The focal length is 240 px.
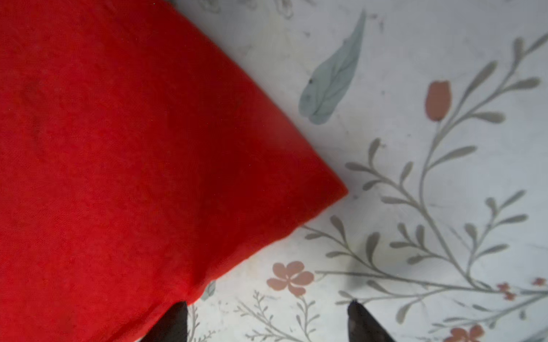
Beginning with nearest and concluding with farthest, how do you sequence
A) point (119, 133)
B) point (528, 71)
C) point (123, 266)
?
point (528, 71)
point (119, 133)
point (123, 266)

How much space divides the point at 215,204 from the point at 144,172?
0.100 feet

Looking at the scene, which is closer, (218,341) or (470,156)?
(470,156)

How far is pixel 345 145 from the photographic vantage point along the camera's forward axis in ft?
0.28

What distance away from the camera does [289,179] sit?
0.09 meters

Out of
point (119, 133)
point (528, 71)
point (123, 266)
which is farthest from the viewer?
point (123, 266)

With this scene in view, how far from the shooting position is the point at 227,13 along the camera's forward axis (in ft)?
0.25

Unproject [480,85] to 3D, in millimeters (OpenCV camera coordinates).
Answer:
(60, -23, 73)

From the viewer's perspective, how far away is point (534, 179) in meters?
0.08

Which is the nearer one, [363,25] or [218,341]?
[363,25]

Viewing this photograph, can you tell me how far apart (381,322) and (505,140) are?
8.2 cm

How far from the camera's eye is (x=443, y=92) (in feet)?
0.25

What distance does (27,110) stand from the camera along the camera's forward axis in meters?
0.09

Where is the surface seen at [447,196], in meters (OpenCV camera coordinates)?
(0.060, 0.008, 0.085)

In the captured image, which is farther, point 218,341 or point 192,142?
point 218,341

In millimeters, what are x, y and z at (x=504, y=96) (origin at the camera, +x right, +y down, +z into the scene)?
(67, -20, 74)

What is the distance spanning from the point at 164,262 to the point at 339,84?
101 mm

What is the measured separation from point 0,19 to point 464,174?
0.541 ft

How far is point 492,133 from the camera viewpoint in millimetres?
77

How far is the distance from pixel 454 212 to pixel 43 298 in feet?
0.66

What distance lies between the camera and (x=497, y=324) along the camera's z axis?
0.327ft

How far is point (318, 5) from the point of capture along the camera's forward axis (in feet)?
0.24

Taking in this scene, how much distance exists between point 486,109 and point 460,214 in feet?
0.11
